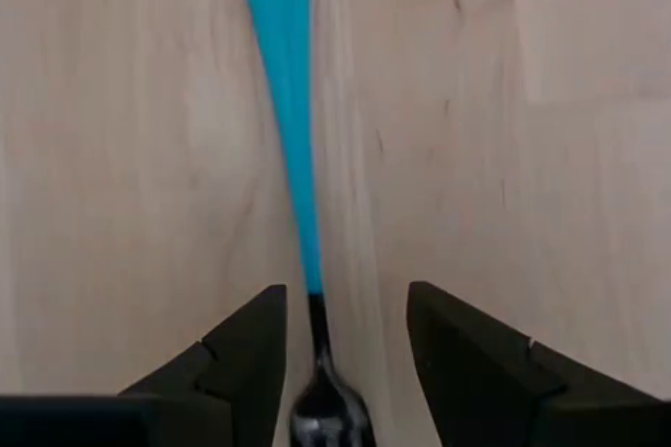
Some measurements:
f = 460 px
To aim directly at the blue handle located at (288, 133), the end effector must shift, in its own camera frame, up.
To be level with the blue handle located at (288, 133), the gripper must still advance 1.0 inches.
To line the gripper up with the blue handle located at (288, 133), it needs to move 0.6 inches left.
